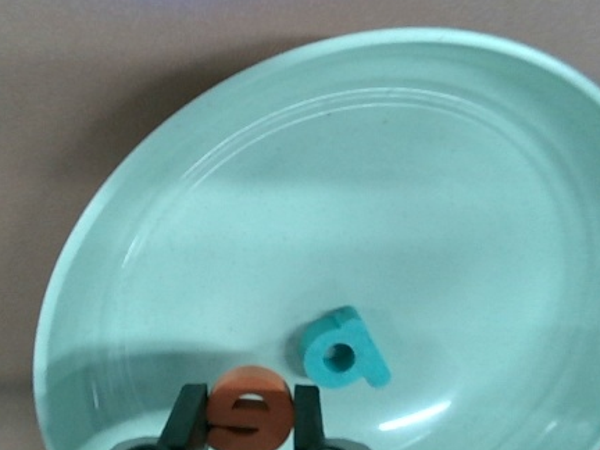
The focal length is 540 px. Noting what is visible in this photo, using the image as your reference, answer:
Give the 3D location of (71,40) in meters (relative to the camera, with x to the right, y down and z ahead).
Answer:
(-0.058, -0.047, 0.135)

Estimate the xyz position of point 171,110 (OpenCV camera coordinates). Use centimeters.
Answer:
(-3.5, -3.2, 14.7)

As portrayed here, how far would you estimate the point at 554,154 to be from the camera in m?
0.165

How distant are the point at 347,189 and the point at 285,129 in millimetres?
28

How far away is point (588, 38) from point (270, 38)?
0.328 feet

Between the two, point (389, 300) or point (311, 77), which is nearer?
point (311, 77)

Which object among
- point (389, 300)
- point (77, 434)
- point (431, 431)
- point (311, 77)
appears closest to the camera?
point (311, 77)

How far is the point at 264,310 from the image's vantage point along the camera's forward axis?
17.2cm

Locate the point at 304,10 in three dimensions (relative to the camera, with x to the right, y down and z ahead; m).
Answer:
(0.001, -0.058, 0.145)

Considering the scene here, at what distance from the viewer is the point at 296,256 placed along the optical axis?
167 mm

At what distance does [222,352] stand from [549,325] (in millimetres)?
118

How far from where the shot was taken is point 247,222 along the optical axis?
6.24 inches

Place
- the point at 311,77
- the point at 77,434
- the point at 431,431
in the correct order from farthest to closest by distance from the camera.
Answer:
the point at 431,431
the point at 77,434
the point at 311,77

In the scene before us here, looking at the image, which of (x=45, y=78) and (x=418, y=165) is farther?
(x=418, y=165)

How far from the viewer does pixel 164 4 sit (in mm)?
137

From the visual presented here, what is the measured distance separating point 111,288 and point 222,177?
0.146ft

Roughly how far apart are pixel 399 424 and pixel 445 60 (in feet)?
0.437

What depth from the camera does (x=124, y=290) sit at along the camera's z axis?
0.154 m

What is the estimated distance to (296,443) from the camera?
126 mm

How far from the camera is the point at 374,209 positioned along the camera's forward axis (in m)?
0.166

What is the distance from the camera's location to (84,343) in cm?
15.1

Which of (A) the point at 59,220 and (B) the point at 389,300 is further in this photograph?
(B) the point at 389,300
